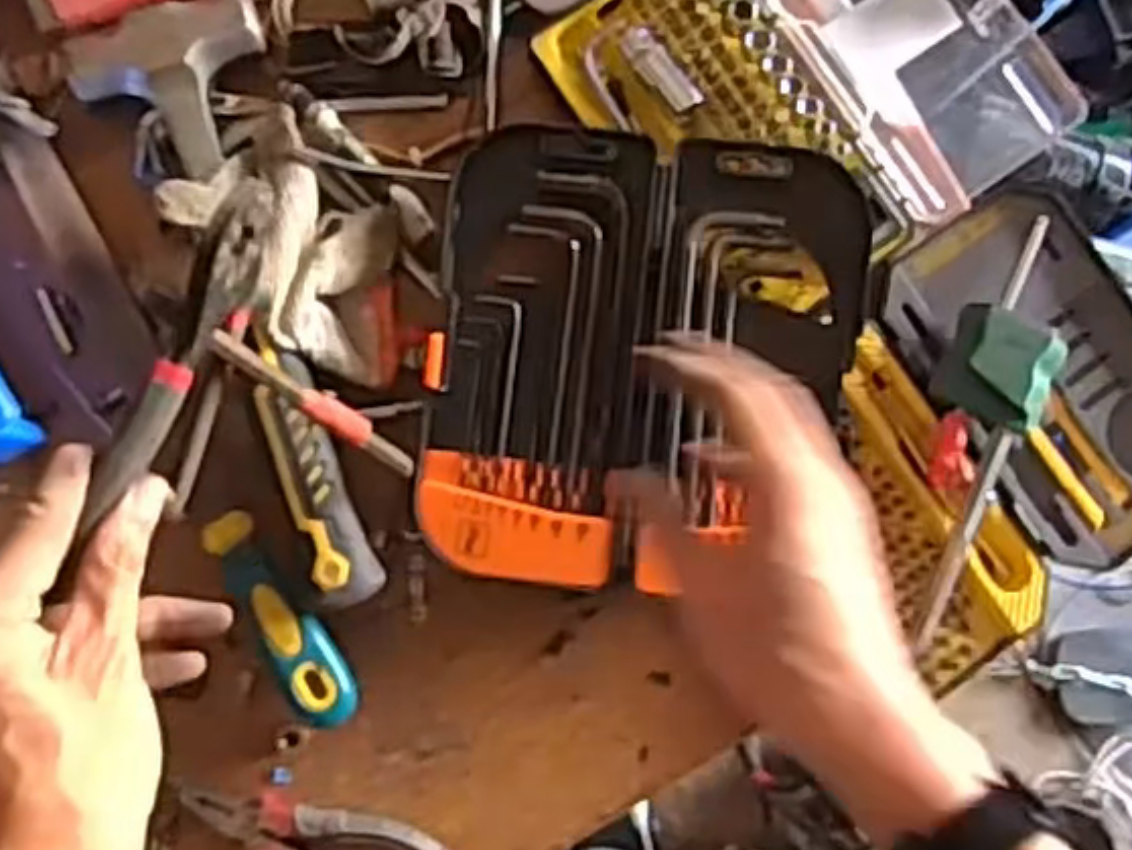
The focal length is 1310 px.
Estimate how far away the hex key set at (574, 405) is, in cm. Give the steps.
Opposite edges: (643, 138), (646, 595)
True size ~ 21.6 cm
Size in the image = sqrt((646 - 643)**2 + (595 - 138)**2) = 457 px
Distance = focal length * true size / size in the image = 1310 * 21.6 / 457 = 61.9 cm
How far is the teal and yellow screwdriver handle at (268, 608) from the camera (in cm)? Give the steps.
Opposite edges: (217, 518), (343, 725)
True size ~ 11.4 cm
Size in the image = sqrt((343 - 217)**2 + (725 - 518)**2) = 242 px
Distance = focal length * true size / size in the image = 1310 * 11.4 / 242 = 61.7 cm
